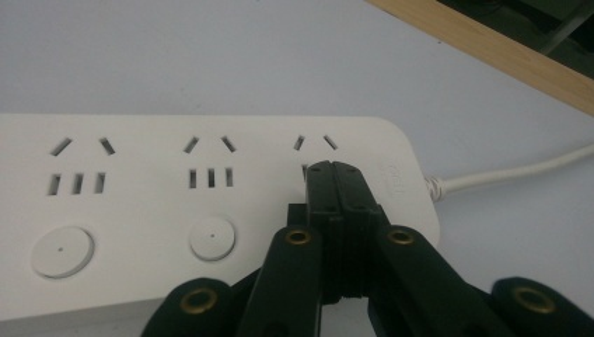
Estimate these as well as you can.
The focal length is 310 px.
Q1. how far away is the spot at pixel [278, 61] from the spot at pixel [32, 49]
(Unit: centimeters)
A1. 13.3

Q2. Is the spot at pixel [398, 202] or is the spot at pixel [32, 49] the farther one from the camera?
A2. spot at pixel [32, 49]

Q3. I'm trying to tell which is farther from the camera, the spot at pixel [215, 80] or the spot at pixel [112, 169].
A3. spot at pixel [215, 80]

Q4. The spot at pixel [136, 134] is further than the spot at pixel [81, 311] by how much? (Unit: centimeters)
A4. 3.1

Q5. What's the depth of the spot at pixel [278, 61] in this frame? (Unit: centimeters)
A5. 19.7

